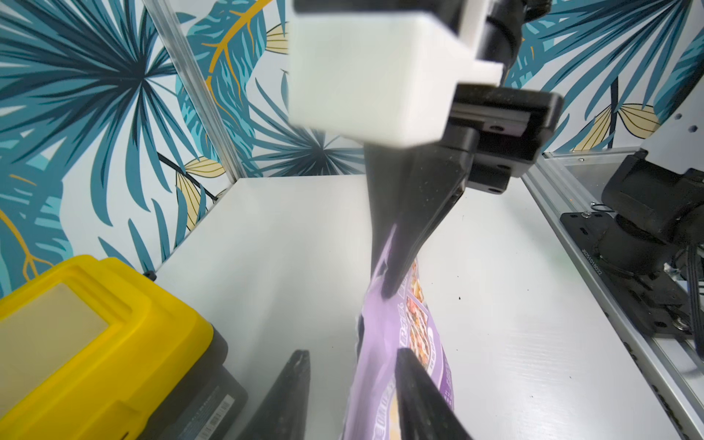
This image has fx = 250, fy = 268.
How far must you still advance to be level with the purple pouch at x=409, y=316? About 4.9 cm
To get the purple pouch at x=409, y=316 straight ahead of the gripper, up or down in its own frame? Down
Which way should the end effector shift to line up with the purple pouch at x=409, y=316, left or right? Right
